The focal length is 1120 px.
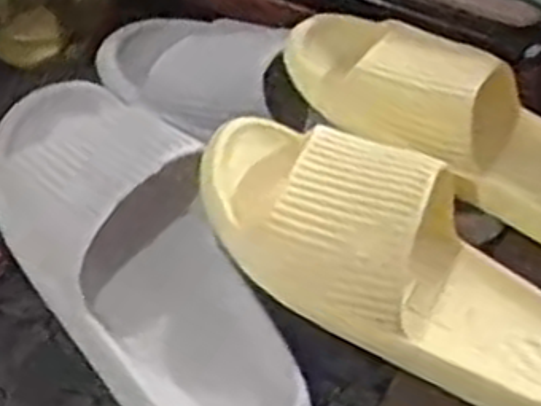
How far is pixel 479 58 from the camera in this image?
2.281ft

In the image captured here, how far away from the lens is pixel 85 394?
61.1cm

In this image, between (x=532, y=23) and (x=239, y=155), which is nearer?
(x=239, y=155)

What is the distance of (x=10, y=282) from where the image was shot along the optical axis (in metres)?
0.651

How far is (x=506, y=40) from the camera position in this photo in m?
0.724

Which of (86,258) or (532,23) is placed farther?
(532,23)

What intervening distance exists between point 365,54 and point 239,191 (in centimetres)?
13.7

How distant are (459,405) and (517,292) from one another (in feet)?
0.259

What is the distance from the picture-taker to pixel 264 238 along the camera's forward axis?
602mm

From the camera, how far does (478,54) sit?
2.302 feet

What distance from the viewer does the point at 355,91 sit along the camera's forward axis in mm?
665

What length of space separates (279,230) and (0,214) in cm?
18.2

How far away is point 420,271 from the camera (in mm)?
636

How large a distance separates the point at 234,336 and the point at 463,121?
18.3 cm

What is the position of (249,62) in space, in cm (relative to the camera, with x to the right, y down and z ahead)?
(-1.4, -8.9, 71.2)

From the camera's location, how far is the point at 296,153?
25.28 inches

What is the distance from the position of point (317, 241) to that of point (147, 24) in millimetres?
272

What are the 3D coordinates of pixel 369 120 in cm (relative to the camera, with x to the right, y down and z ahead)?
(6.0, -5.0, 67.0)

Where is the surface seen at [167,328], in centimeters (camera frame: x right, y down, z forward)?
(-5.7, 7.0, 62.3)

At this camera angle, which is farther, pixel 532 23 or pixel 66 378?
pixel 532 23

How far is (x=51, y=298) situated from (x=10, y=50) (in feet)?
0.769
